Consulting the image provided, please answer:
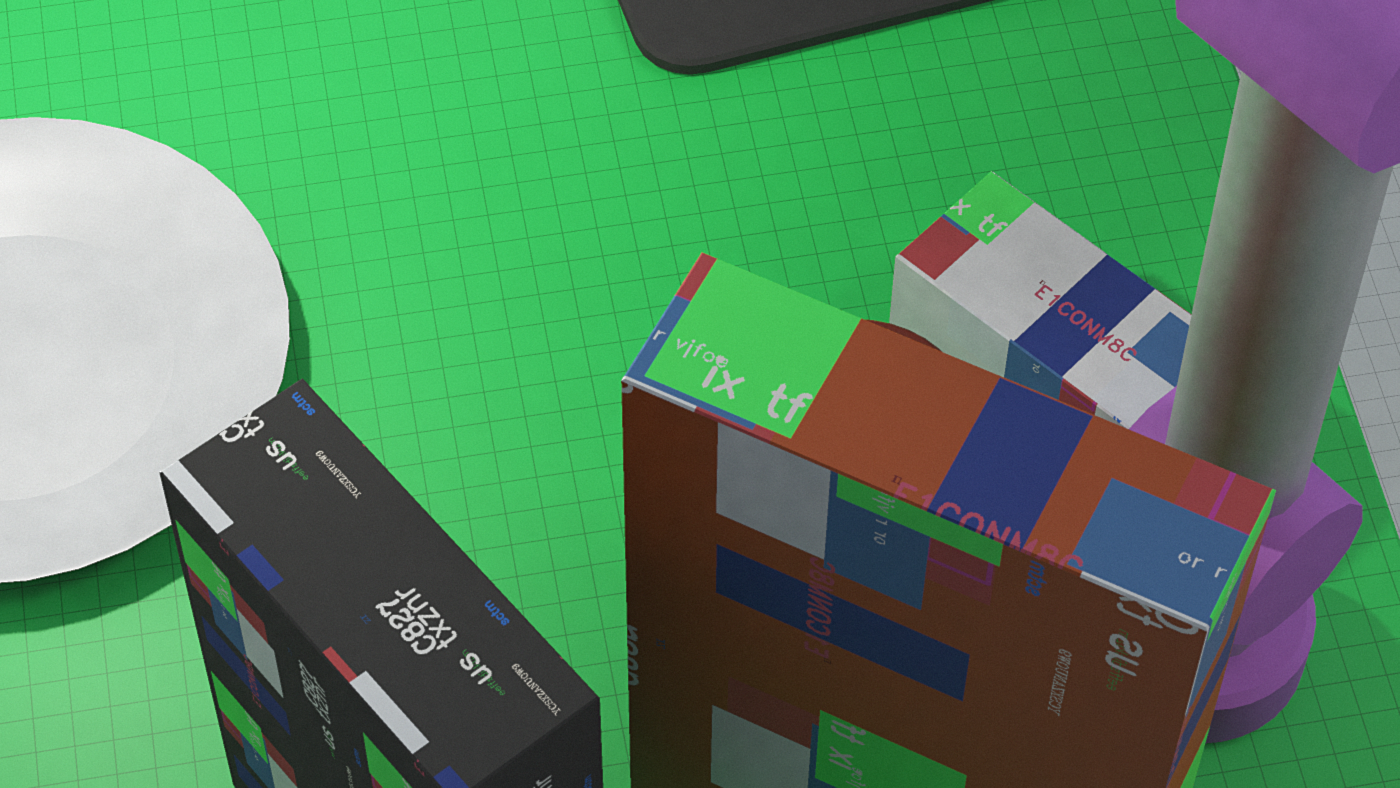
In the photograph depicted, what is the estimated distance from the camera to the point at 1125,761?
1085 mm

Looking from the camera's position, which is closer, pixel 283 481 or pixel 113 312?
pixel 283 481

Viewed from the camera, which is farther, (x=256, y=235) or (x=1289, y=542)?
(x=256, y=235)

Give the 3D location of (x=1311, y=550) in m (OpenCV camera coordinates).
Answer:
(0.222, 0.057, 1.229)

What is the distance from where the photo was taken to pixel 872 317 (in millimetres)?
1426

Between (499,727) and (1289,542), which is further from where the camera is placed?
(1289,542)

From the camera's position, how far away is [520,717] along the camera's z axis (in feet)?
3.49

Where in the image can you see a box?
(1039, 305)

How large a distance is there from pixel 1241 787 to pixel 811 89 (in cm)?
37.7

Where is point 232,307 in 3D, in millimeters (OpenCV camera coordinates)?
(-194, -36, 1410)

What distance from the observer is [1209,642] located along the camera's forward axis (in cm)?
102.3

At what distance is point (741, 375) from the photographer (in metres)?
1.05

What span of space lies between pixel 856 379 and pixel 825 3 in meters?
0.49

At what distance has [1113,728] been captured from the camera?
1.07m

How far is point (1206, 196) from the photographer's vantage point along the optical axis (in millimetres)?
1463

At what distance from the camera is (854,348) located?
1056 mm

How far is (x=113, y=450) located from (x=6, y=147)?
15.6 centimetres

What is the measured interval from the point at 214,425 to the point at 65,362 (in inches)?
3.02
